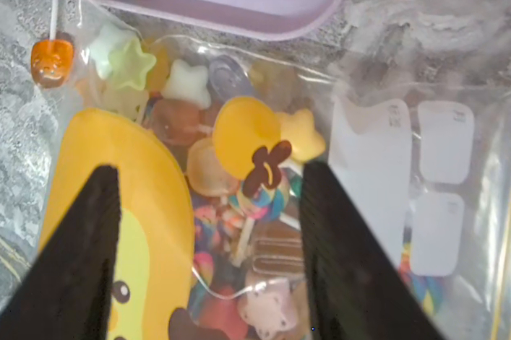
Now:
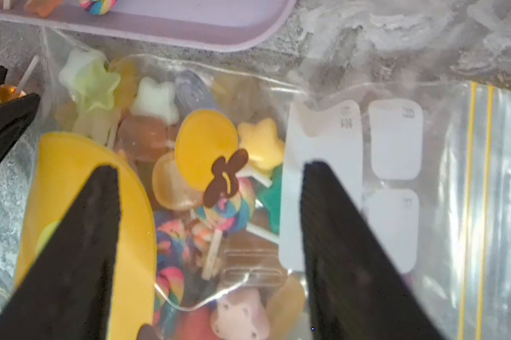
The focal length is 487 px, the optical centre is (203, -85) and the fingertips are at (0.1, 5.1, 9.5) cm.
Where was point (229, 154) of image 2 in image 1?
[271, 145]
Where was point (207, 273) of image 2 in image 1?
[237, 260]
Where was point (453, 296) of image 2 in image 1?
[488, 300]
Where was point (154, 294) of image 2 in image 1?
[191, 277]
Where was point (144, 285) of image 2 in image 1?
[180, 268]
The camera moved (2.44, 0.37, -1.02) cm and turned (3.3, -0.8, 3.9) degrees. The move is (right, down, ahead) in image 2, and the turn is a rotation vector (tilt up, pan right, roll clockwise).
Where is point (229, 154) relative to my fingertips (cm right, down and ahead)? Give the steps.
In image 1: (271, 145)
Lens distortion: small
Corrected for the turn = (271, 145) rotated by (-3.3, 0.8, -3.9) degrees = (297, 175)
Parallax in x = 297 - 229 = 68 px
Pixels from centre = 297 - 203 = 94 px
Depth = (focal length * move right - pixels from centre * move ahead) / parallax = (487 * 2.44 - 94 * (-1.02)) / 68 = (1188.28 - (-95.88)) / 68 = 1284.16 / 68 = 18.9 cm
Right of the camera: about 1.0 cm
Down from the camera: about 8.7 cm
Offset = (right, down, depth) - fingertips = (1.0, 8.7, 18.9) - (0.1, 5.1, 9.5) = (0.9, 3.6, 9.4) cm
If I closed now, would that point be between the fingertips? no
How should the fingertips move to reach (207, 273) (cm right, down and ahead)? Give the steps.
In image 1: (237, 260)
Lens distortion: small
Corrected for the turn = (237, 260) rotated by (-3.3, 0.8, -3.9) degrees = (271, 301)
Parallax in x = 271 - 207 = 64 px
Pixels from centre = 271 - 203 = 68 px
Depth = (focal length * move right - pixels from centre * move ahead) / parallax = (487 * 2.44 - 68 * (-1.02)) / 64 = (1188.28 - (-69.36)) / 64 = 1257.64 / 64 = 19.7 cm
Right of the camera: about 0.2 cm
Down from the camera: about 13.6 cm
Offset = (right, down, depth) - fingertips = (0.2, 13.6, 19.7) - (0.1, 5.1, 9.5) = (0.1, 8.5, 10.2) cm
If I closed now, would that point be between the fingertips? no
